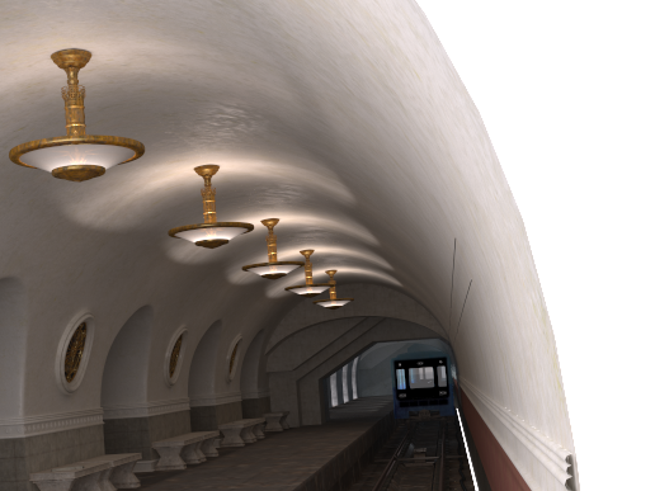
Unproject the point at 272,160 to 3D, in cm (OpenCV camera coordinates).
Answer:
(-62, -94, 1255)

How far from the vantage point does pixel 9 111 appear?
9221mm

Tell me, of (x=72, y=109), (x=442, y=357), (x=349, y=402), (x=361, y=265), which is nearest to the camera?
(x=72, y=109)

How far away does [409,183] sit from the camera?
25.5 feet

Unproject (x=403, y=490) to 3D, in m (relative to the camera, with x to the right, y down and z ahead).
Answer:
(1.65, 5.36, 24.67)

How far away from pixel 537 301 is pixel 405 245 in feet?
36.9

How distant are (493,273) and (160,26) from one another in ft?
11.7

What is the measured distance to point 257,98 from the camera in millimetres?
9187

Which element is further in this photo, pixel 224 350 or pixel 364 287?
pixel 364 287

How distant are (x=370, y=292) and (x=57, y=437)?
1785 cm

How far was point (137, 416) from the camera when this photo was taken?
19.7 metres

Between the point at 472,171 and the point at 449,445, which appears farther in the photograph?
the point at 449,445

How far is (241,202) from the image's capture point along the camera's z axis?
15934 mm

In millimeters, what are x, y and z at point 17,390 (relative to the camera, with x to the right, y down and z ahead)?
(-3899, 1815, 13798)

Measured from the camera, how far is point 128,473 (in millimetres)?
16606

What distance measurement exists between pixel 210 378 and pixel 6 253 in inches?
552

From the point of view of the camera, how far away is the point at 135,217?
14.4 meters

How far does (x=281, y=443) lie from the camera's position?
2560 centimetres

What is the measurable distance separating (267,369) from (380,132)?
26.6 metres

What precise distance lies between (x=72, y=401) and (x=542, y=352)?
13.1 m

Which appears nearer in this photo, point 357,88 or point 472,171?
point 472,171

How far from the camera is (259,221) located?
17.9 m

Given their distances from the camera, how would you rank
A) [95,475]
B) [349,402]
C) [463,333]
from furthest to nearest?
1. [349,402]
2. [95,475]
3. [463,333]
